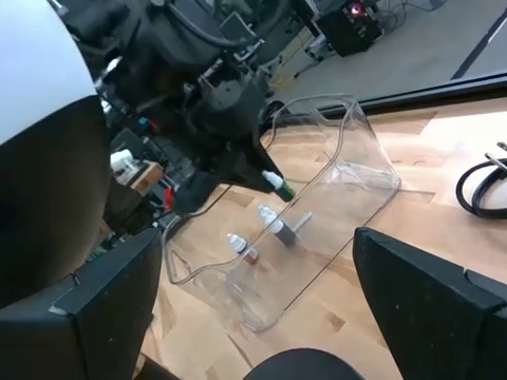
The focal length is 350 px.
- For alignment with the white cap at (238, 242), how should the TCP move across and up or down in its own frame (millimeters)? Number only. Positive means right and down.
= (-5, 166)
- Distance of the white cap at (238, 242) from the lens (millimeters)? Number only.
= 447
